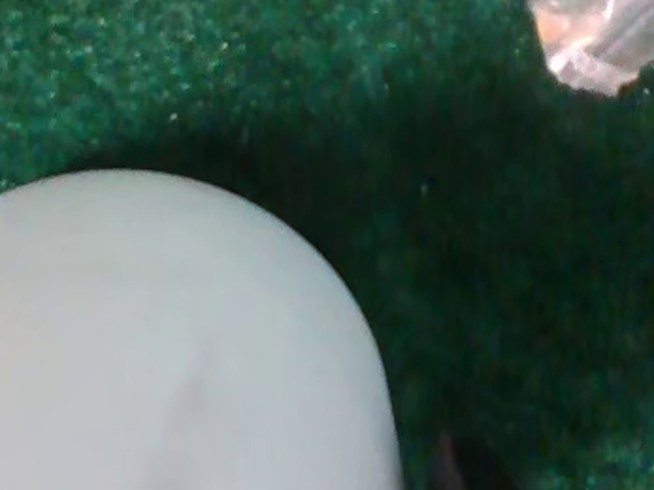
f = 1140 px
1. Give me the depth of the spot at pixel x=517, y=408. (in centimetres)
16.7 cm.
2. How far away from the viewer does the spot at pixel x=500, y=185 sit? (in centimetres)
15.4 cm.
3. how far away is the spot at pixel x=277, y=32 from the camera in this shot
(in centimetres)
14.8 cm.
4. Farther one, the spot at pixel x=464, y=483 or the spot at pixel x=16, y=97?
The spot at pixel x=16, y=97.
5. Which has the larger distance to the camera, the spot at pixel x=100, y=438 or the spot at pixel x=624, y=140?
The spot at pixel x=624, y=140.
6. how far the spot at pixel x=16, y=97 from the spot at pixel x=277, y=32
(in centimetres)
3.6 cm.
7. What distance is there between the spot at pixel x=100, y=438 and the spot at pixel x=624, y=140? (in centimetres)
9.3 cm.
